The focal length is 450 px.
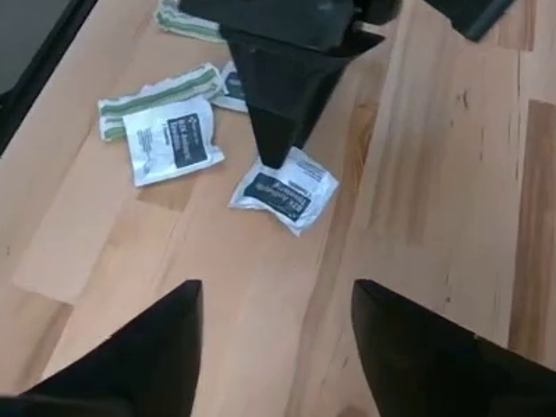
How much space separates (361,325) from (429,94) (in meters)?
0.235

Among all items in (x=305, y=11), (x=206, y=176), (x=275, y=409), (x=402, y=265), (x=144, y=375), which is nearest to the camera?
(x=144, y=375)

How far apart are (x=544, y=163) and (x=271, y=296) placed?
0.580ft

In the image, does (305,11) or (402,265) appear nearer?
(305,11)

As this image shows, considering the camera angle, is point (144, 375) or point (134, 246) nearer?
point (144, 375)

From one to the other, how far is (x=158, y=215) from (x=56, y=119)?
0.107 meters

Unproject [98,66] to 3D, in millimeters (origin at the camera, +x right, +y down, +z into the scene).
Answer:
(-129, -102, 315)

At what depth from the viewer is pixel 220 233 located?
0.256 meters

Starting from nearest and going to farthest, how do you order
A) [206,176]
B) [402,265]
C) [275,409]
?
[275,409], [402,265], [206,176]

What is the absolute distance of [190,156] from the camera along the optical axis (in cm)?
27.5

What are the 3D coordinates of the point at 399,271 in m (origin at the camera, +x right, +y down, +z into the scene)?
(0.064, 0.034, 0.246)

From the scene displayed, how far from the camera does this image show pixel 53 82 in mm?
309

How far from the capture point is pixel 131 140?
0.281 metres

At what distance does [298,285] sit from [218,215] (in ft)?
0.203

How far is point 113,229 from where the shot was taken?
0.845 feet

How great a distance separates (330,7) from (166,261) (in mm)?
156

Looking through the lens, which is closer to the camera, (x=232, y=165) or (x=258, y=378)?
(x=258, y=378)

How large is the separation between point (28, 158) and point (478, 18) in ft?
0.870

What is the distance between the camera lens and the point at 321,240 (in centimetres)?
25.4

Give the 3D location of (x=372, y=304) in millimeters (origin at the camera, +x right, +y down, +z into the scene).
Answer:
(19, 19, 92)

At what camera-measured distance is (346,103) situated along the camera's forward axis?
296mm

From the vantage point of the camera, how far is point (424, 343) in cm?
7.4

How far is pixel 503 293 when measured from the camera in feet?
0.787
